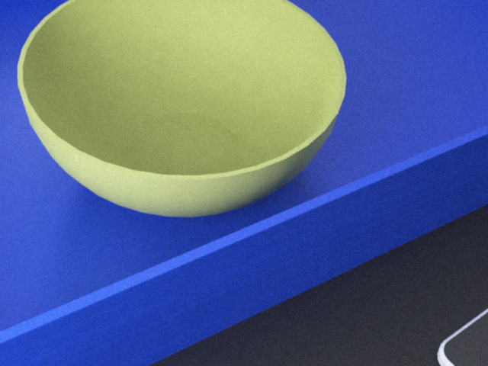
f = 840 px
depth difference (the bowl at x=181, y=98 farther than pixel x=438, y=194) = 9 cm
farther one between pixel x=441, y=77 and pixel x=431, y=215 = pixel x=441, y=77
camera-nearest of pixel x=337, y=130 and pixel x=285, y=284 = pixel x=285, y=284
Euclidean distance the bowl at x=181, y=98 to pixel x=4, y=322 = 21 cm
